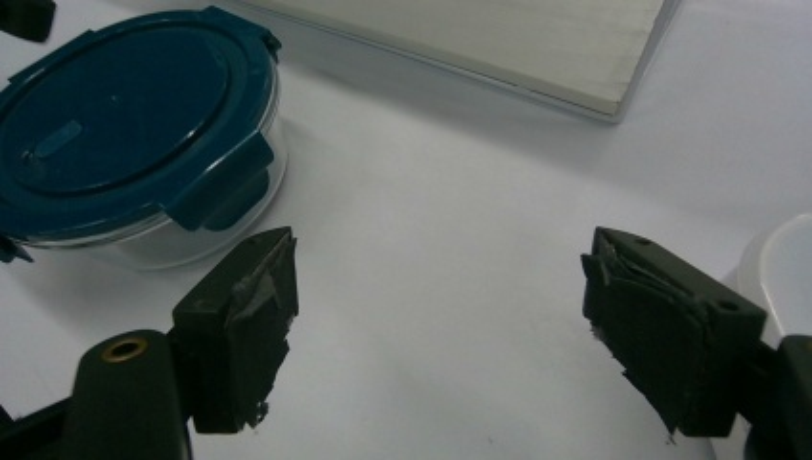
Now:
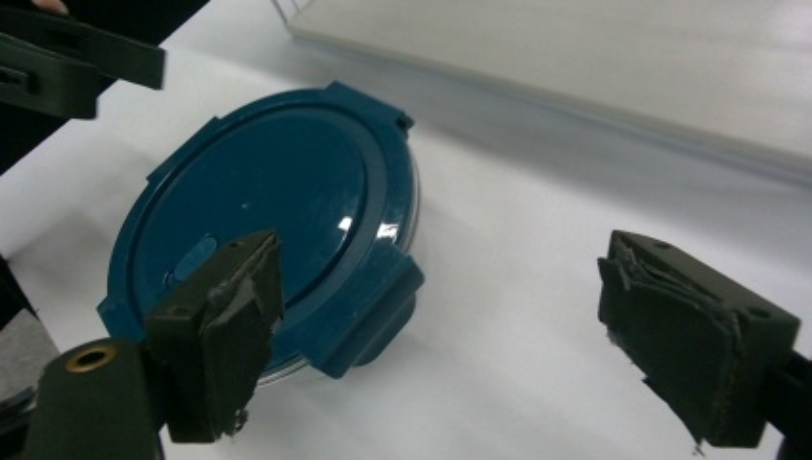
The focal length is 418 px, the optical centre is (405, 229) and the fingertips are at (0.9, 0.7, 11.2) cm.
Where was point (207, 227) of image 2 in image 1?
[73, 115]
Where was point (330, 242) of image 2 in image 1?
[193, 120]
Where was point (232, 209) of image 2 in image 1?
[101, 101]
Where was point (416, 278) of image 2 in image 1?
[266, 155]
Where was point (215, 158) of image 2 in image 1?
[88, 62]
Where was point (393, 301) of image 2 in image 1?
[245, 171]
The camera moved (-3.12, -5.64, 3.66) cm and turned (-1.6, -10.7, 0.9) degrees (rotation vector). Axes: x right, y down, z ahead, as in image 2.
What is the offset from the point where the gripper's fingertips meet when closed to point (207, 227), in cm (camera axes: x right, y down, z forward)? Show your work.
Same point in image 1: (73, 115)
Lens distortion: small
Corrected for the turn = (73, 115) rotated by (1.6, 10.7, -0.9) degrees = (182, 120)
Shift in y = 120 − 227 = -107 px
Pixels from centre = 120 − 229 = -109 px
Depth = (focal length × move down − pixels from centre × move ahead) / shift = (418 × (-5.64) − (-109) × 3.66) / (-107) = (-2357.52 − (-398.94)) / (-107) = -1958.58 / (-107) = 18.3 cm
Right of the camera = (x − centre x) × depth / focal length = (207 − 405) × 18.3 / 418 = -8.7 cm
Down from the camera = (y − centre y) × depth / focal length = (227 − 229) × 18.3 / 418 = -0.1 cm
From the fingertips = (right, down, depth) − fingertips = (-8.7, -0.1, 18.3) − (0.9, 0.7, 11.2) = (-9.6, -0.8, 7.1) cm
Between the fingers? no
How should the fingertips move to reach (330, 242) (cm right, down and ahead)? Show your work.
Same point in image 1: (193, 120)
Lens distortion: small
Corrected for the turn = (193, 120) rotated by (1.6, 10.7, -0.9) degrees = (281, 118)
Shift in y = 118 − 242 = -124 px
Pixels from centre = 118 − 229 = -111 px
Depth = (focal length × move down − pixels from centre × move ahead) / shift = (418 × (-5.64) − (-111) × 3.66) / (-124) = (-2357.52 − (-406.26)) / (-124) = -1951.26 / (-124) = 15.7 cm
Right of the camera = (x − centre x) × depth / focal length = (330 − 405) × 15.7 / 418 = -2.8 cm
Down from the camera = (y − centre y) × depth / focal length = (242 − 229) × 15.7 / 418 = 0.5 cm
From the fingertips = (right, down, depth) − fingertips = (-2.8, 0.5, 15.7) − (0.9, 0.7, 11.2) = (-3.7, -0.2, 4.5) cm
Between the fingers? no
